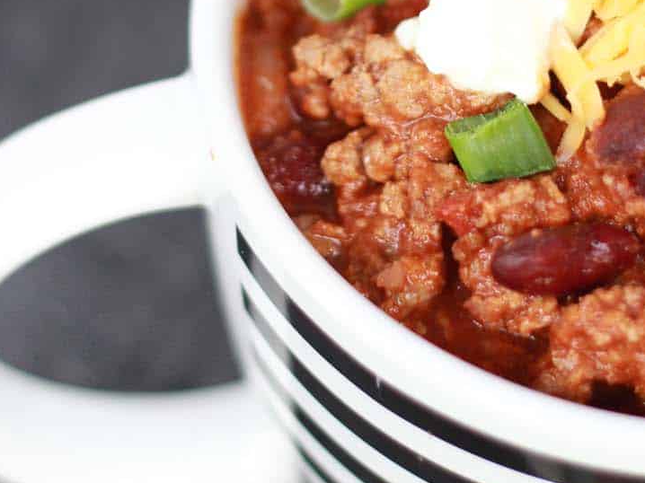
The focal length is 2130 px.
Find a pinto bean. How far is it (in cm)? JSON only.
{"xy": [563, 258], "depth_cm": 23.0}
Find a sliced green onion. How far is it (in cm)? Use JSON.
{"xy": [500, 144], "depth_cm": 23.6}
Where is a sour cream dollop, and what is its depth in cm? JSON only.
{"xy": [488, 21], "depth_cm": 23.7}
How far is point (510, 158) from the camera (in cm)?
23.6
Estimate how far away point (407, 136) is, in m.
0.243
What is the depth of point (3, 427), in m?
0.271
